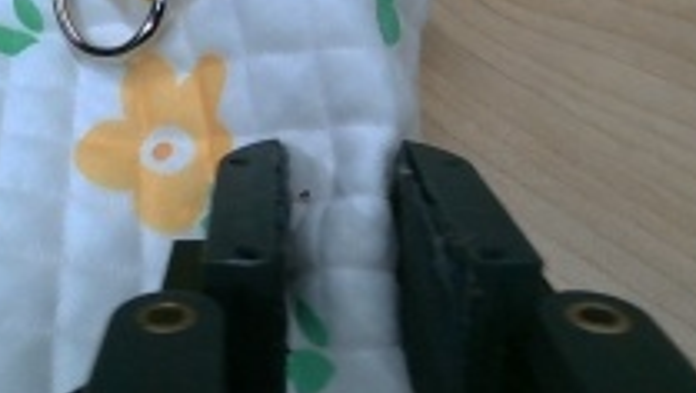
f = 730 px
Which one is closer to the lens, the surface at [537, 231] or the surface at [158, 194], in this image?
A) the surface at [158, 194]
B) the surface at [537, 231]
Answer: A
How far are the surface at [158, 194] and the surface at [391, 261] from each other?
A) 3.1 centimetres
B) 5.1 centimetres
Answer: A
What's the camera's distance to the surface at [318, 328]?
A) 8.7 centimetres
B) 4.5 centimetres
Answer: A
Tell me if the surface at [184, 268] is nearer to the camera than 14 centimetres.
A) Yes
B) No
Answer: A
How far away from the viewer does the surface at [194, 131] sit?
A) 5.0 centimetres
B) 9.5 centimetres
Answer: B
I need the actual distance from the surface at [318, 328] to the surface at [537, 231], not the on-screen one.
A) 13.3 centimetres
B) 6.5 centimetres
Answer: B
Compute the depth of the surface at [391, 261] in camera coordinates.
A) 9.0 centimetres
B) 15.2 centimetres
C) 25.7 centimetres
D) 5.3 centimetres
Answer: A
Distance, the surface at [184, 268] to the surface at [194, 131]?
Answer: 2.4 centimetres.
